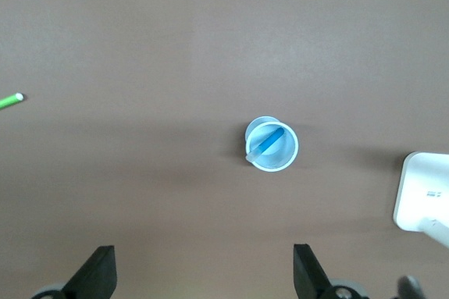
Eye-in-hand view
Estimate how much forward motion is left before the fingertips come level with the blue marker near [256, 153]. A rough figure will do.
roughly 0.41 meters
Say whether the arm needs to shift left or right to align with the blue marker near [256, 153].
right
